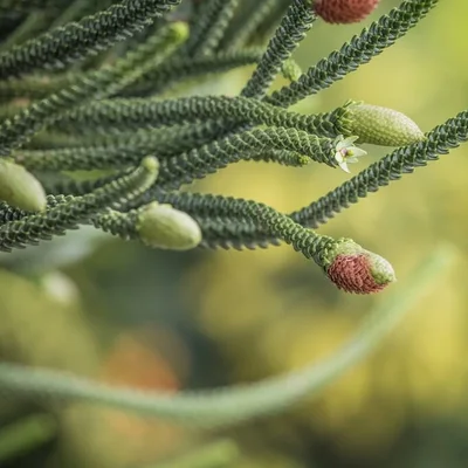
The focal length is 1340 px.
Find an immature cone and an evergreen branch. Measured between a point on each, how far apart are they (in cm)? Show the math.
Immature cone: at (380, 125), depth ≈ 57.3 cm
Evergreen branch: at (351, 187), depth ≈ 60.6 cm
Gap across the image ≈ 2.8 cm
Depth gap = 60.6 - 57.3 = 3.3 cm
Total distance = √(gap across the image² + depth gap²) = √(2.8² + 3.3²) = 4.3 cm
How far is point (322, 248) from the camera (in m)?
0.568
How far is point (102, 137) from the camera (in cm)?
72.3
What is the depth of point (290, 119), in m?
0.603
